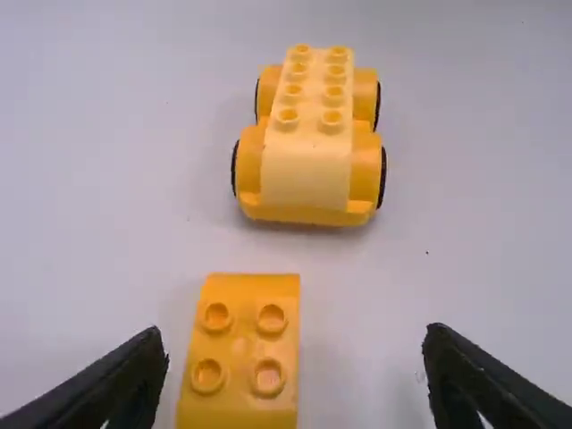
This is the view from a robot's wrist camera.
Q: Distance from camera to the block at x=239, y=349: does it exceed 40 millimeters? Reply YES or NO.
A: YES.
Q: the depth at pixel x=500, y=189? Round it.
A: Close to 16 centimeters.
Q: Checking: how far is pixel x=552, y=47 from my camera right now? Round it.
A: Somewhere near 24 centimeters.
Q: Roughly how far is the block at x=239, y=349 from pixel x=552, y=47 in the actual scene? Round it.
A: 29 centimeters or so.
